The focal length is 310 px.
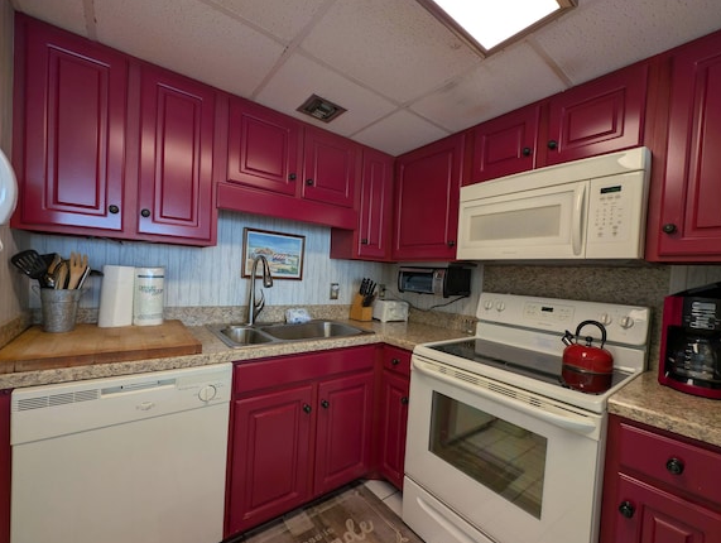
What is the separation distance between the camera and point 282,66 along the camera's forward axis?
53.7 inches

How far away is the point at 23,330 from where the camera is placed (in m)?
1.29

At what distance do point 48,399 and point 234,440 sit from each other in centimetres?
65

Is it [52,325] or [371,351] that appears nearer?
[52,325]

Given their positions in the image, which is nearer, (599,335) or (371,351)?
(599,335)

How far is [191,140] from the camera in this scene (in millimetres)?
1507

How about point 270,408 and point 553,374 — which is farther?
point 270,408

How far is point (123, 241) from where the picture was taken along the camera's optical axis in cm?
160

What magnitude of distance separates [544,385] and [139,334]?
1.63 metres

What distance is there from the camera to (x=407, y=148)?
6.98ft

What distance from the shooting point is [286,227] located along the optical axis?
2.14m

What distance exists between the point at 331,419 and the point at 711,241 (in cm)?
170

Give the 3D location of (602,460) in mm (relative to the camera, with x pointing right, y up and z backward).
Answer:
(773, -603, -959)

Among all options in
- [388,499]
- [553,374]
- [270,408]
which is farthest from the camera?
[388,499]

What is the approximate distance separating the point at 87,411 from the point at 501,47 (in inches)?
75.1

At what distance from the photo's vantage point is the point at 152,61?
1390mm

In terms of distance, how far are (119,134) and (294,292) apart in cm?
125

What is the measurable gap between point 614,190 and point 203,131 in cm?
181

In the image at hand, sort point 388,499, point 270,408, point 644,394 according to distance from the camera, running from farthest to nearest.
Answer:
point 388,499 → point 270,408 → point 644,394

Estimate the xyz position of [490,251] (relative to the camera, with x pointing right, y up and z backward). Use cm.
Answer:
(66, 10, -156)

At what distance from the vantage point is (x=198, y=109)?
1521 millimetres

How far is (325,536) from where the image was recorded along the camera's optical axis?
1.42 metres

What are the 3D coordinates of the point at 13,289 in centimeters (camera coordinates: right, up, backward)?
(-135, -7, -122)
